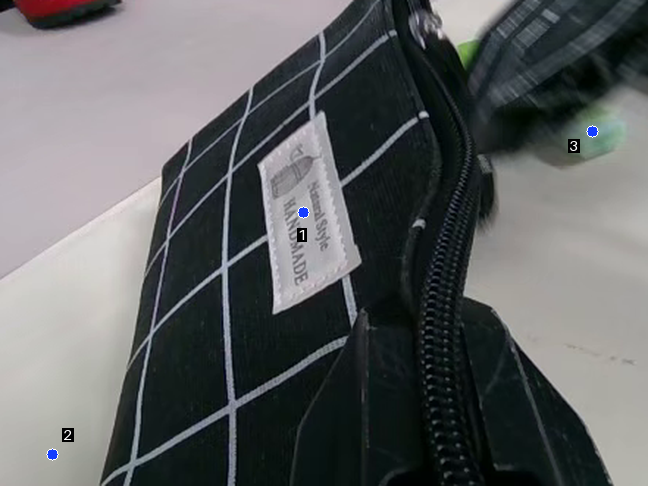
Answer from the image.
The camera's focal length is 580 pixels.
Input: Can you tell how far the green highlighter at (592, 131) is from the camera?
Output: 246 millimeters
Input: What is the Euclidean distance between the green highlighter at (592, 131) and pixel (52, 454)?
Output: 238 millimeters
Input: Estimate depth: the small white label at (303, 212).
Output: 151 millimeters
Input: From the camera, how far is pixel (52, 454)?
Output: 179 millimeters
